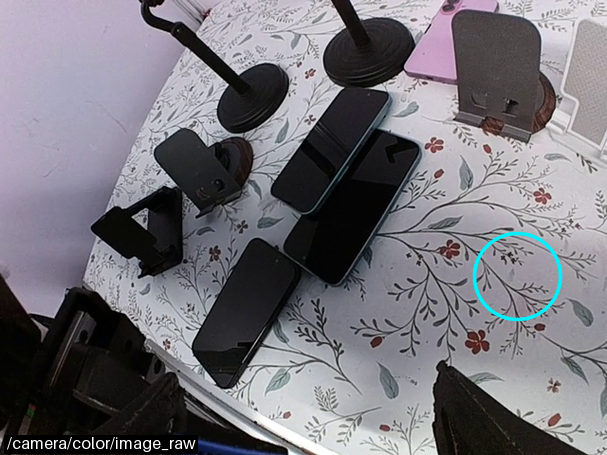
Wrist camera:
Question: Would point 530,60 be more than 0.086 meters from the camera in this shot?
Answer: yes

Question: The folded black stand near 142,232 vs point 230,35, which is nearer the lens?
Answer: the folded black stand near 142,232

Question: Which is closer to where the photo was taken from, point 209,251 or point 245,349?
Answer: point 245,349

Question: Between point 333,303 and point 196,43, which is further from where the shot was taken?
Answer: point 196,43

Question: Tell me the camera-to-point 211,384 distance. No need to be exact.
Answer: about 0.30 meters

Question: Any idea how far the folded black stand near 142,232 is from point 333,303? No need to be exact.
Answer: about 0.23 meters

